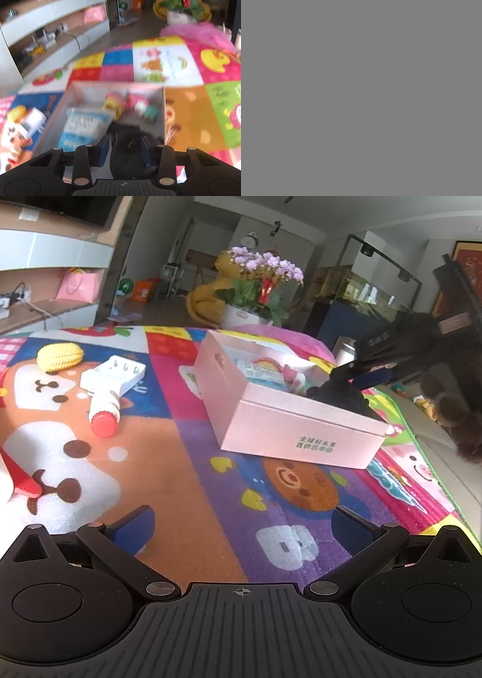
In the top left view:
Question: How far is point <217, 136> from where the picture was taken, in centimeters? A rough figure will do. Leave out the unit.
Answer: 26

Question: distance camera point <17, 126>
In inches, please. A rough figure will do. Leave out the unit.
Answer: 12

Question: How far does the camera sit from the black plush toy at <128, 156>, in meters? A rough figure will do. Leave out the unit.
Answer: 0.17

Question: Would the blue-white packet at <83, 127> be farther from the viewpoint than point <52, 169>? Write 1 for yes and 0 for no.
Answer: 1

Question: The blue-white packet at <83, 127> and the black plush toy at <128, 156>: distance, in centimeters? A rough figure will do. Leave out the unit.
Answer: 10

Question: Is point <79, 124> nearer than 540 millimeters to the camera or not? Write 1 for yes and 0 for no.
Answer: 1

